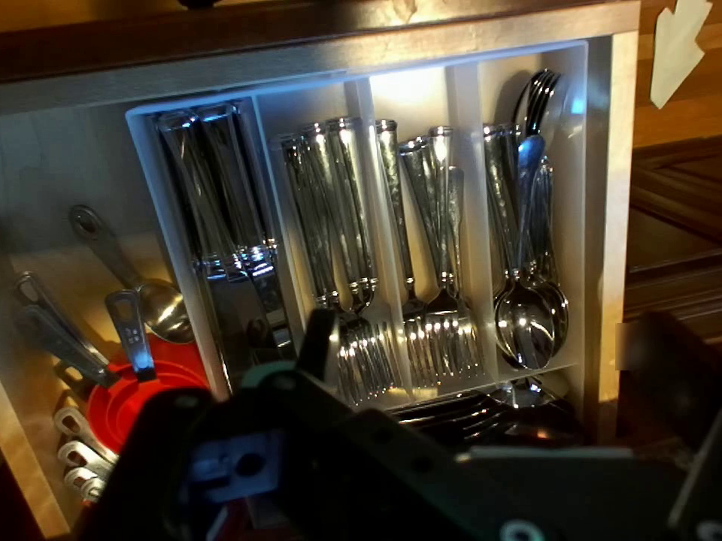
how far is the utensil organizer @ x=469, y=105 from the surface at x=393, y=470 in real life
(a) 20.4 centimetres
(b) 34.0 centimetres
(b) 34.0 centimetres
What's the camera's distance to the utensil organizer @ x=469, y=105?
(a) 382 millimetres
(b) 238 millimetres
(a) 382 millimetres
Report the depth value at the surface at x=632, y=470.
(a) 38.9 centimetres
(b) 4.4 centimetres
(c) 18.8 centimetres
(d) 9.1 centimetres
(d) 9.1 centimetres
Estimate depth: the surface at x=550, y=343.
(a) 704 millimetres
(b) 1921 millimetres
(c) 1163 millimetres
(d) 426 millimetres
(d) 426 millimetres
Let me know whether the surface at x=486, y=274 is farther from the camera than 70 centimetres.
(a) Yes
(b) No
(b) No
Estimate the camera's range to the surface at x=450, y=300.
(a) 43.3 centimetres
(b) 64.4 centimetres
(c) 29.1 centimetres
(a) 43.3 centimetres
